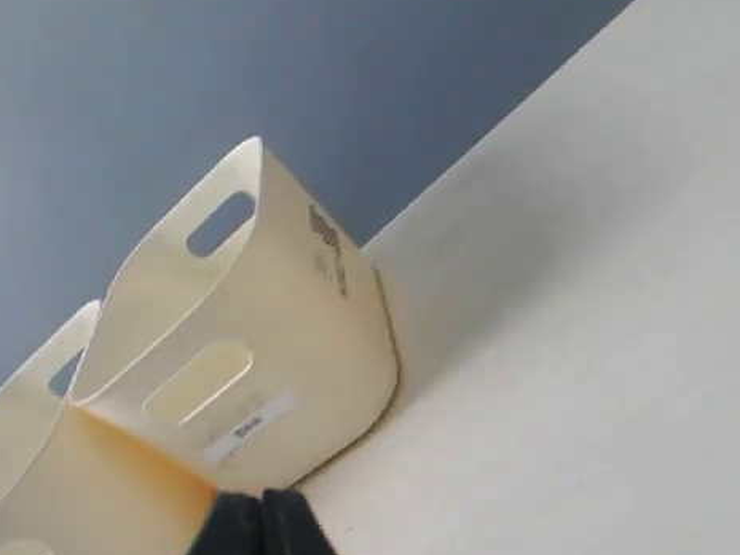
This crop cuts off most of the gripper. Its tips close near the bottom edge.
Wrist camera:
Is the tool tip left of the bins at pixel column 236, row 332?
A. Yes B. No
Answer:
B
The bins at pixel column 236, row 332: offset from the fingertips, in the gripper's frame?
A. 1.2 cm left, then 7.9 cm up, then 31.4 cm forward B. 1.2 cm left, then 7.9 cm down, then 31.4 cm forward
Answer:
B
